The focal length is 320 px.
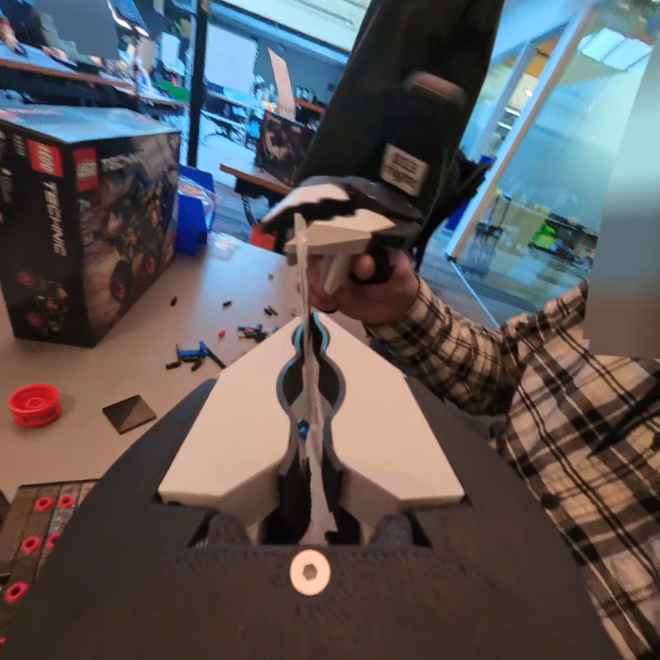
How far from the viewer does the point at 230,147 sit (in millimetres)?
4116

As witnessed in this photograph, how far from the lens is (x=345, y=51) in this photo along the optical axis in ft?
16.775

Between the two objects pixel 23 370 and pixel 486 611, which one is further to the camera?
pixel 23 370

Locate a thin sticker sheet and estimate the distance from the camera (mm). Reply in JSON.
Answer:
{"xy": [313, 402], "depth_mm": 135}

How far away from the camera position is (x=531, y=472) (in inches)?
11.39

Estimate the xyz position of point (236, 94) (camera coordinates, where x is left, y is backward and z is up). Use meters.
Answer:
(1.472, -5.166, 3.634)

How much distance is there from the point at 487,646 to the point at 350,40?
663.3 cm

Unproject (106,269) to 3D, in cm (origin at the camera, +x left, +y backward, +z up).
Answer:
(22.5, -31.5, 6.0)

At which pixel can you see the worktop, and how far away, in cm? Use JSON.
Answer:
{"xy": [54, 381], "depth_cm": 27.3}

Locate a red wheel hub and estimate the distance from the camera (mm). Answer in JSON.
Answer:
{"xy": [36, 406], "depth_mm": 237}

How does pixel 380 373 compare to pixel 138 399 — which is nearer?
pixel 380 373

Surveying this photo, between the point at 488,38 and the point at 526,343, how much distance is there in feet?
2.147

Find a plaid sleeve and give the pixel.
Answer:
(510,381)

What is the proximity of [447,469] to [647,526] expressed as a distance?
266 mm

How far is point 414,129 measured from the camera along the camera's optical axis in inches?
10.21

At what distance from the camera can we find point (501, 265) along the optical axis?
432.7cm

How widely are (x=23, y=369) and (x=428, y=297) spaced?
1.319 feet

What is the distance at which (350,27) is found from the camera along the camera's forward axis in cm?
502.6

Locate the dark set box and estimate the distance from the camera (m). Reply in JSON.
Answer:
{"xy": [83, 224], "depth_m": 0.263}

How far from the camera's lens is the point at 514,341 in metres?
0.444

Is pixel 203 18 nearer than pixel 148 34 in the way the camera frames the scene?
Yes

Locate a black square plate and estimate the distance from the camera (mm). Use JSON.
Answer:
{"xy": [129, 414], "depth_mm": 270}

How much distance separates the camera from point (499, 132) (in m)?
4.510
